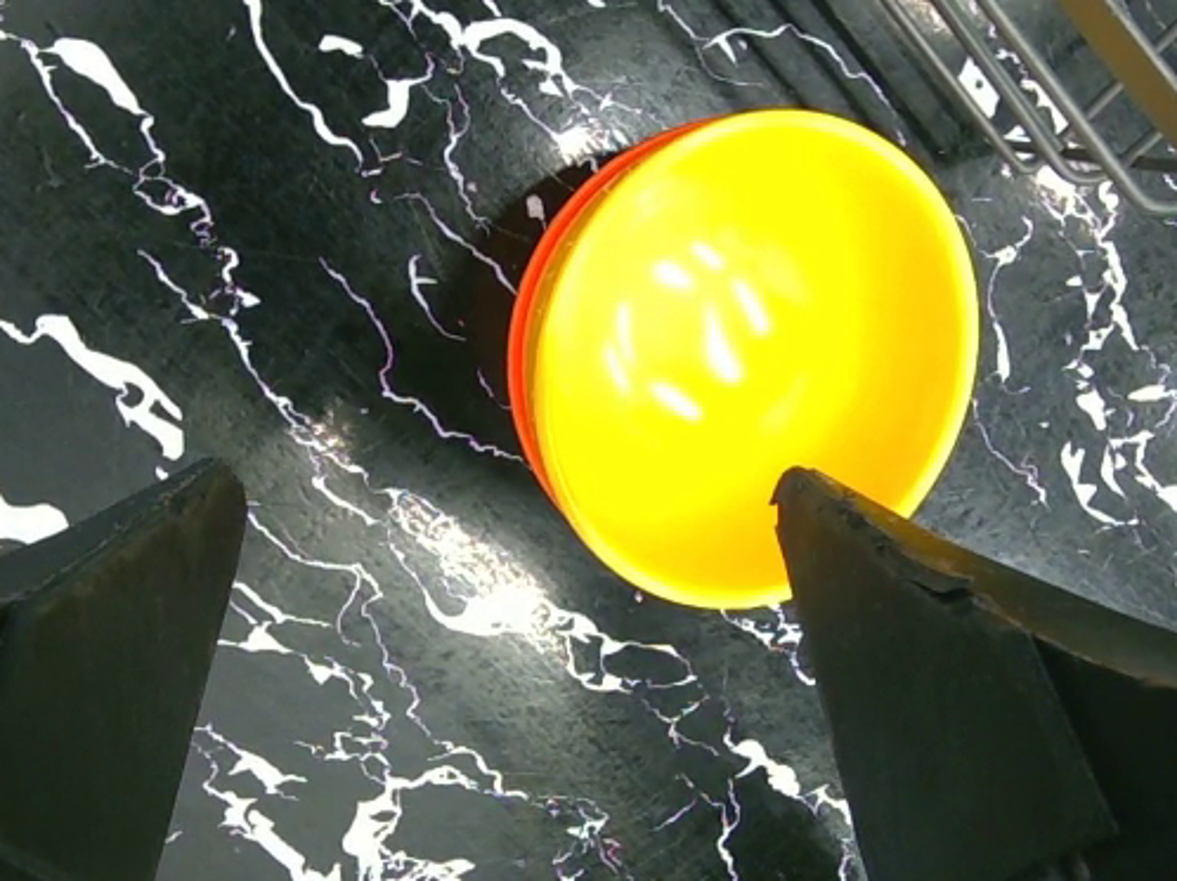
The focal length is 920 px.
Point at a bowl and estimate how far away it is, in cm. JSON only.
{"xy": [750, 298], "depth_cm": 23.7}
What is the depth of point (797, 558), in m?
0.140
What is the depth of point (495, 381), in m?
0.268
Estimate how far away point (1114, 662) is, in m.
0.072
